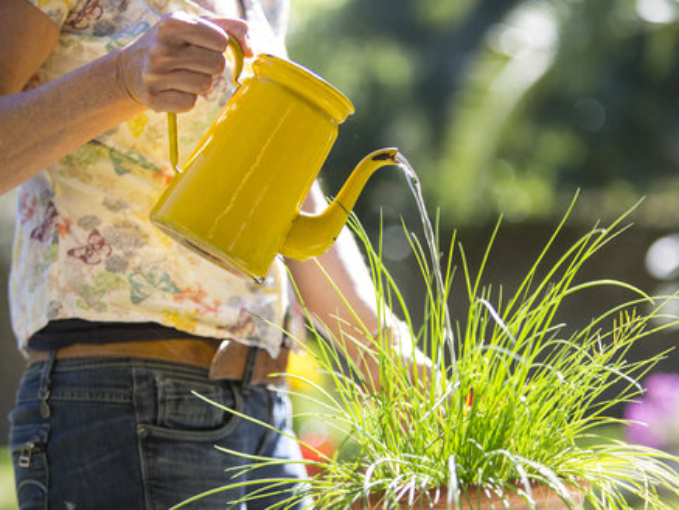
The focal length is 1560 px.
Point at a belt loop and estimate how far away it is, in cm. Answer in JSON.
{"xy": [45, 383], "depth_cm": 166.0}
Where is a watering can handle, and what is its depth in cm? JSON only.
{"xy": [174, 115], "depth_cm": 151.3}
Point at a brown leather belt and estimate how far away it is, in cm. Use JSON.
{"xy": [187, 355], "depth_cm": 171.9}
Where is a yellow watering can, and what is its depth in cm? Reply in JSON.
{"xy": [263, 171], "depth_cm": 148.3}
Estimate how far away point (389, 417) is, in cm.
149.8
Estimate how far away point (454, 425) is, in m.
1.46
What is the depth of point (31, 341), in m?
1.72
